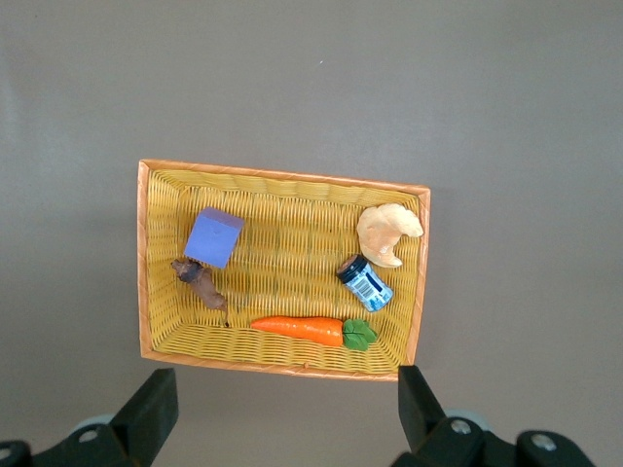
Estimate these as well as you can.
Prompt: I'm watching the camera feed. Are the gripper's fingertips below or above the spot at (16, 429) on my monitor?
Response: Above.

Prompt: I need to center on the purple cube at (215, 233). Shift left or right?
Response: Left.

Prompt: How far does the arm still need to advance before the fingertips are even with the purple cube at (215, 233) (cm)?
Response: 35.0 cm.

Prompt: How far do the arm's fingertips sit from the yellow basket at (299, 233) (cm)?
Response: 41.3 cm.

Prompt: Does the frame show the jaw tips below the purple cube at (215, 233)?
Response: Yes.

